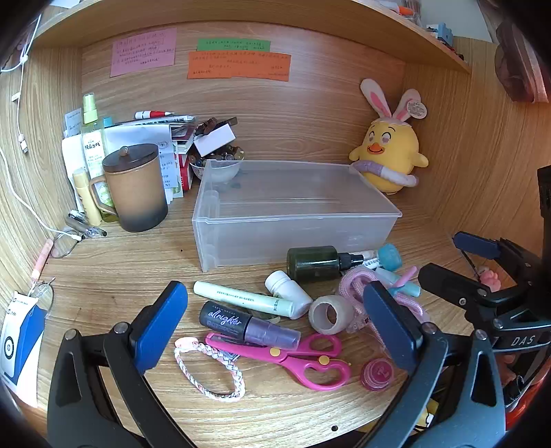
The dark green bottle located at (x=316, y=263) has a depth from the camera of 22 cm.
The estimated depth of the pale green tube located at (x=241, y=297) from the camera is 19 cm.
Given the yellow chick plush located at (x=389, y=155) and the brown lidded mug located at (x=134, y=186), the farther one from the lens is the yellow chick plush.
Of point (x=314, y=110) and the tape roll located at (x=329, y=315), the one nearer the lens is the tape roll located at (x=329, y=315).
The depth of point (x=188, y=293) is 21 cm.
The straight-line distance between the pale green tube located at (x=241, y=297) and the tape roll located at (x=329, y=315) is 9 cm.
